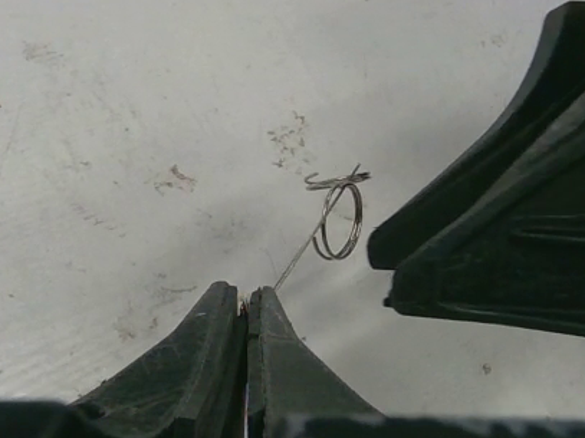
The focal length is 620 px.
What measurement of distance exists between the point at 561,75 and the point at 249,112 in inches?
6.60

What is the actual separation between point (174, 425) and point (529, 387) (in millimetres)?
307

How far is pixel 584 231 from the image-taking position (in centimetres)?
16.0

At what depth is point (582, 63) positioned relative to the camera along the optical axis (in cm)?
22.2

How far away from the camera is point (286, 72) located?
36.0 centimetres

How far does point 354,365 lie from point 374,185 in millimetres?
102

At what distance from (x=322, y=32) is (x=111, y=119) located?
0.475ft

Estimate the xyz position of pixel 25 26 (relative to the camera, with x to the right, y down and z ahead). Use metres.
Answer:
(-0.138, -0.099, 0.316)

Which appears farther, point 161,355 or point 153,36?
point 153,36

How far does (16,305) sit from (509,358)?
0.25 meters

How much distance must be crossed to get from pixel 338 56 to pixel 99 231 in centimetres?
18.1

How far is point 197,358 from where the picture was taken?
3.73 inches

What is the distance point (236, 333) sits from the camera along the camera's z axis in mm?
117

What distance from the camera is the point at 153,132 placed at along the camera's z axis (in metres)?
0.32

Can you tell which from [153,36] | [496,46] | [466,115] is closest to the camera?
[153,36]

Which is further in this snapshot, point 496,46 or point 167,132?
point 496,46

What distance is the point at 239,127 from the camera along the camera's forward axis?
33.5 centimetres

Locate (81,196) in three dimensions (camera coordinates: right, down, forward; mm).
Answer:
(-100, -11, 290)

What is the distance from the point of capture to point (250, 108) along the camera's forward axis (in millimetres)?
342

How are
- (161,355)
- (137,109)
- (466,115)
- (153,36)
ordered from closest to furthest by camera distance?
(161,355), (137,109), (153,36), (466,115)

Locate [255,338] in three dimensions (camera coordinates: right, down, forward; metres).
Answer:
(-0.007, 0.021, 0.107)

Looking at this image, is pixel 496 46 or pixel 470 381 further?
pixel 496 46

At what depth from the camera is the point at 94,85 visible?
0.32 m
